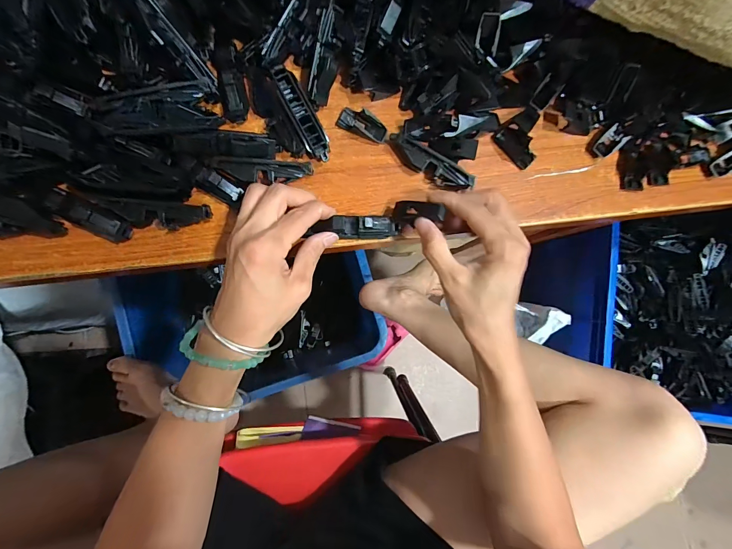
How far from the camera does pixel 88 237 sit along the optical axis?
0.831ft

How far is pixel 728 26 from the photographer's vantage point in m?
0.227

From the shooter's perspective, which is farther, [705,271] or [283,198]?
[705,271]

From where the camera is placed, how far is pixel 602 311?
2.098 feet

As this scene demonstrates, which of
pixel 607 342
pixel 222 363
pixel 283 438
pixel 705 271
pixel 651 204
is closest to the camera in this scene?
pixel 222 363

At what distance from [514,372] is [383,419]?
37.3 centimetres

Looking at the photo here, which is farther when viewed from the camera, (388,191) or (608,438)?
(608,438)

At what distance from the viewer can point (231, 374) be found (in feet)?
0.782

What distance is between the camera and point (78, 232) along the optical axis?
252mm

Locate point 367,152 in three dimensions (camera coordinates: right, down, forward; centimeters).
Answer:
(0.1, -10.7, 28.6)

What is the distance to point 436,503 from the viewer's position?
0.360 m

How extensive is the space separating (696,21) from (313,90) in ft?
0.909

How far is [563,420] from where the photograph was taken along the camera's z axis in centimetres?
33.8

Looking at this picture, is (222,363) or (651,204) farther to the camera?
(651,204)

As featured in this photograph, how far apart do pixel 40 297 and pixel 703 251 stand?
1337mm

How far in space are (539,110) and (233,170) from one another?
0.913 ft

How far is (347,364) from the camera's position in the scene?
1.870 feet

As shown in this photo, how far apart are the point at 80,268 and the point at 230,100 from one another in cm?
17.4

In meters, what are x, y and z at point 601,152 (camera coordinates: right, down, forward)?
(0.218, -0.113, 0.304)

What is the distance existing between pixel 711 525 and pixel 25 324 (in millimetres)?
1728

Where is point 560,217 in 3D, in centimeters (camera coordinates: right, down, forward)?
(17.8, -5.2, 30.0)

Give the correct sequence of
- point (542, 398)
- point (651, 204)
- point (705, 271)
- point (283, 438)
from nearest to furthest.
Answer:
point (651, 204), point (542, 398), point (283, 438), point (705, 271)

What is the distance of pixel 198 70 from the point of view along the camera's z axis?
248mm
